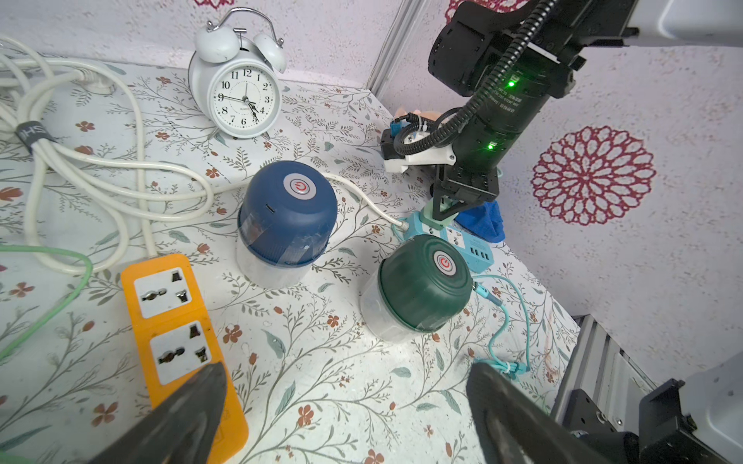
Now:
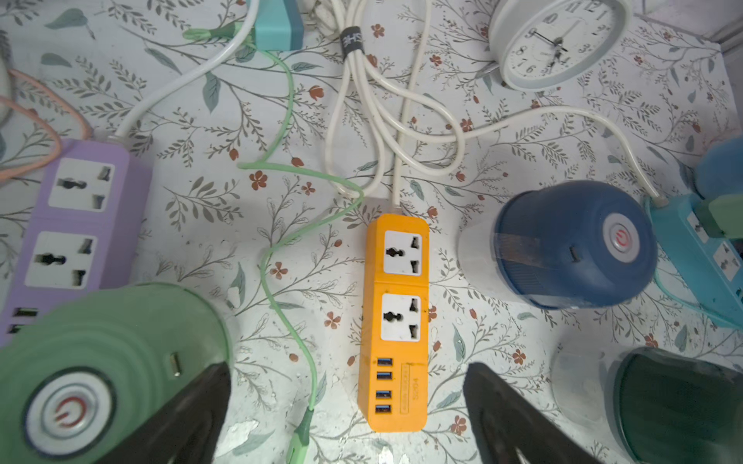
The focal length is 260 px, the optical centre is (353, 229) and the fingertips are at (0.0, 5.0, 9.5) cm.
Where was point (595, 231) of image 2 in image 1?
[279, 188]
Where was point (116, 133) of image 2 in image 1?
out of view
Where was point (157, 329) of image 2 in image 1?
out of view
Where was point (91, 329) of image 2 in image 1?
out of view
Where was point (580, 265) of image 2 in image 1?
[278, 213]
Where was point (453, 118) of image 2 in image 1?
[192, 171]
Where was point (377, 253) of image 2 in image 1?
[130, 304]
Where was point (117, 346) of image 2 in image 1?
out of view
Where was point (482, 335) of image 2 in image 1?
[294, 322]
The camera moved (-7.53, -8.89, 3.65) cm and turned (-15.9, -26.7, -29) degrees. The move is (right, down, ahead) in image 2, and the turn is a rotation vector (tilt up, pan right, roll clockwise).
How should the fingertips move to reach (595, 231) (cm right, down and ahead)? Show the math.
In image 1: (279, 188)
Lens distortion: small
With the camera's turn undone = (279, 188) rotated by (15.9, 26.7, 29) degrees = (449, 108)
Parallax in x = 449 − 595 = -146 px
Pixels from centre = 449 − 353 = 96 px
Depth = (focal length × move right − pixels from centre × move ahead) ÷ parallax = (260 × (-7.53) − 96 × 3.65) ÷ (-146) = (-1957.8 − 350.4) ÷ (-146) = -2308.2 ÷ (-146) = 15.8 cm
Right of the camera = (x − centre x) × depth ÷ focal length = (595 − 353) × 15.8 ÷ 260 = 14.7 cm
Down from the camera = (y − centre y) × depth ÷ focal length = (231 − 229) × 15.8 ÷ 260 = 0.1 cm
From the fingertips = (right, down, depth) − fingertips = (14.7, 0.1, 15.8) − (0.0, 5.0, 9.5) = (14.7, -4.9, 6.3) cm
Between the fingers? no
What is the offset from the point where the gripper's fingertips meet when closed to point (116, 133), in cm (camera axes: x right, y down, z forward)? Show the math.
In image 1: out of view, so can't triangulate
Depth by eye ≈ 20.8 cm
Right of the camera ≈ -19.0 cm
Down from the camera ≈ -7.2 cm
From the fingertips = (right, down, depth) − fingertips = (-19.0, -7.2, 20.8) − (0.0, 5.0, 9.5) = (-19.0, -12.2, 11.3) cm
Between the fingers? no
